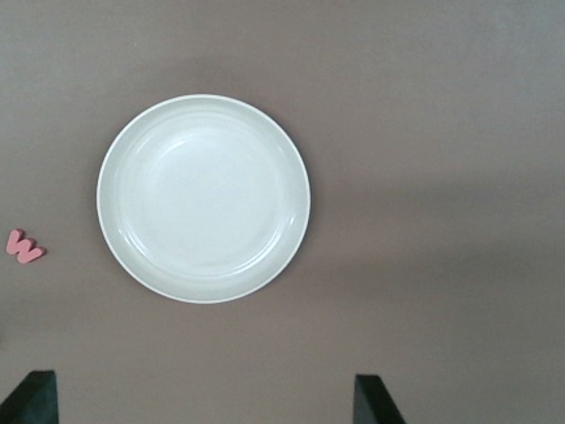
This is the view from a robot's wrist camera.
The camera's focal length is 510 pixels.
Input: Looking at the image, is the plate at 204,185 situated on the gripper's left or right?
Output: Left.
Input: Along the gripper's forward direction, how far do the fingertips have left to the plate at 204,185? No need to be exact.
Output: About 13 in.
